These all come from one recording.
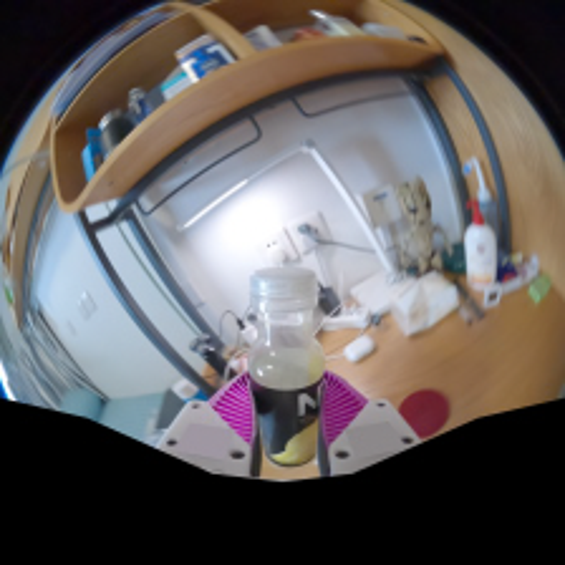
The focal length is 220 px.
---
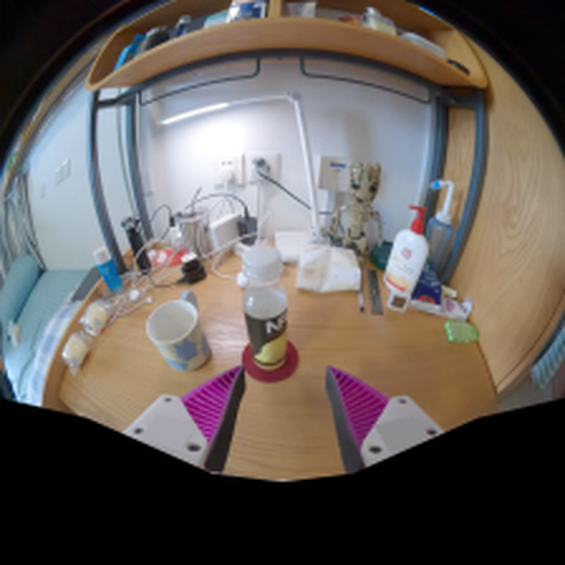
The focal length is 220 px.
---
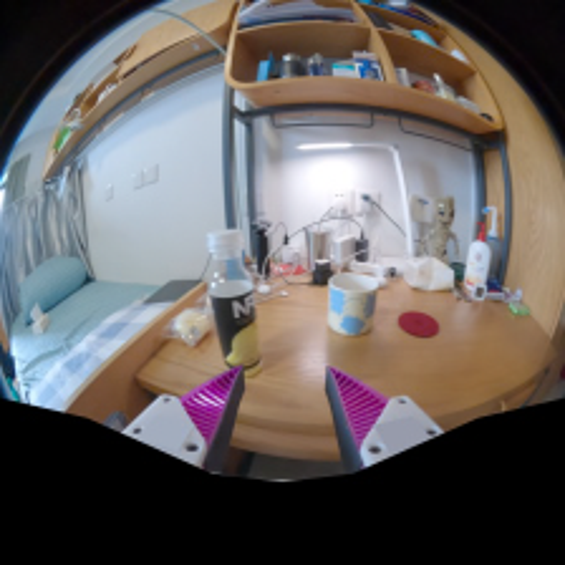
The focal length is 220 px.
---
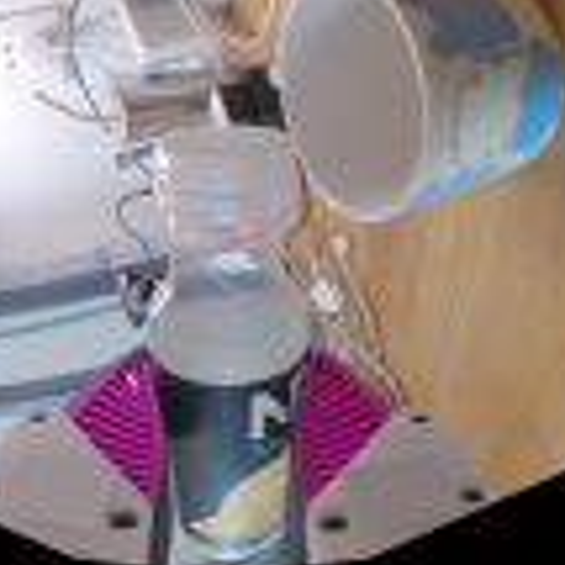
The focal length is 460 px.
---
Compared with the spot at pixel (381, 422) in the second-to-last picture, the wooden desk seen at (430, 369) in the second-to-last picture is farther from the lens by 19.7 centimetres.
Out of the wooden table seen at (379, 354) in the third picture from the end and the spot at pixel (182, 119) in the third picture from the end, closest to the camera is the wooden table seen at (379, 354) in the third picture from the end.
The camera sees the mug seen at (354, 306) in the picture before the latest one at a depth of 35.3 centimetres.
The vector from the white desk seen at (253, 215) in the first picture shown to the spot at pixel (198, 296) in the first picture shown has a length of 15.9 centimetres.
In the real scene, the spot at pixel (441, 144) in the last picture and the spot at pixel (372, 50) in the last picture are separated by 4.0 centimetres, point to point.
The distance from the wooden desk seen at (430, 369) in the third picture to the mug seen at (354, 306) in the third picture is 17.1 centimetres.
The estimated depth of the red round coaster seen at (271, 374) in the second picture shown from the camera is 16.8 centimetres.
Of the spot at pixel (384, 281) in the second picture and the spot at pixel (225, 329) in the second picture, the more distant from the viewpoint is the spot at pixel (384, 281) in the second picture.
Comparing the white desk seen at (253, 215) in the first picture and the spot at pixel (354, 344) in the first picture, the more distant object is the white desk seen at (253, 215) in the first picture.
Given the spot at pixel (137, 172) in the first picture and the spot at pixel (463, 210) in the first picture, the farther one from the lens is the spot at pixel (463, 210) in the first picture.
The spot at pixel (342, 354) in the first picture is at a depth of 23.9 centimetres.
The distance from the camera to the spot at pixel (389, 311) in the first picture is 25.2 centimetres.
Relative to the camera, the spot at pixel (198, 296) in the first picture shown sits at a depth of 34.1 centimetres.
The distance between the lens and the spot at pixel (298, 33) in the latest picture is 8.4 centimetres.
